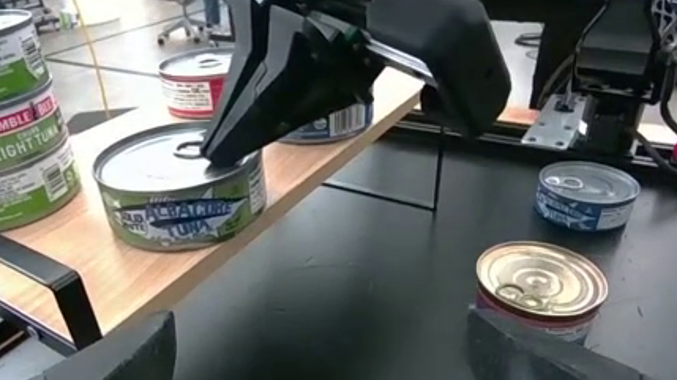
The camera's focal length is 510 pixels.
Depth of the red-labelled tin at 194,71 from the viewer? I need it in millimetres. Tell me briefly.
Depth: 390mm.
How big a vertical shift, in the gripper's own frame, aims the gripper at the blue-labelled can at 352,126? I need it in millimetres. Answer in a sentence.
The blue-labelled can at 352,126 is 11mm up.
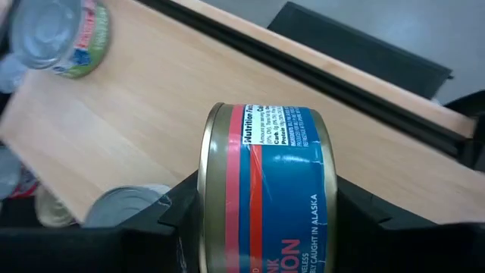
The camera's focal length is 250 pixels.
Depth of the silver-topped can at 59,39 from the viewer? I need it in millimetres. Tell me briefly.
Depth: 216mm.
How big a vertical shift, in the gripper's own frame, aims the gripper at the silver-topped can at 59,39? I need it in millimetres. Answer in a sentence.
The silver-topped can at 59,39 is 59mm up.
